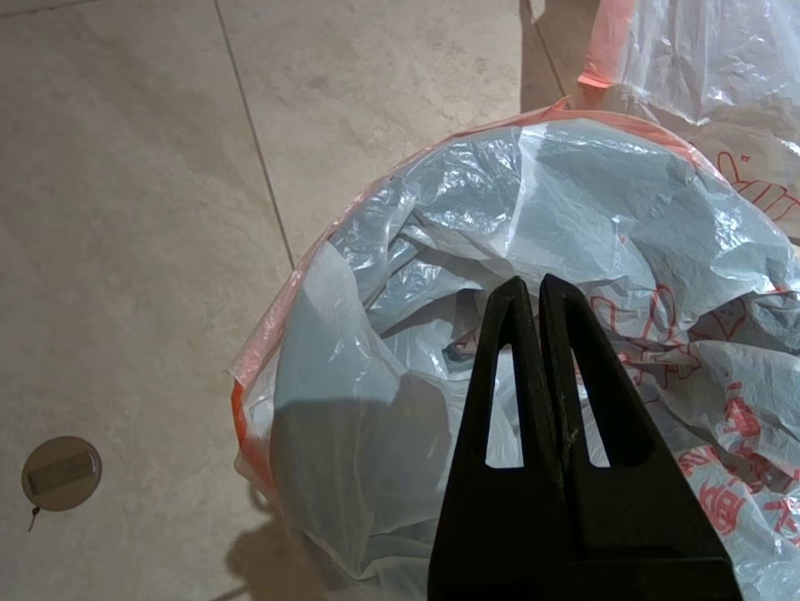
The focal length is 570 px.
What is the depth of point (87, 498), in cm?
46.9
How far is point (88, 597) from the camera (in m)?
0.454
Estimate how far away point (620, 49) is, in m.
0.396
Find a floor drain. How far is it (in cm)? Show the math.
Pixel: (60, 472)
Edge pixels: (36, 448), (86, 498)
Size in the image = √((86 - 36)² + (498 - 448)²) = 71 px
Physical size ≈ 6.0 cm
Depth = focal length × physical size / size in the image = 570 × 6.0 / 71 = 48.2 cm
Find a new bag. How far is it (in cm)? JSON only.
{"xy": [622, 260], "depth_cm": 27.9}
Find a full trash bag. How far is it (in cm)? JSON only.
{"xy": [798, 103], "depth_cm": 39.9}
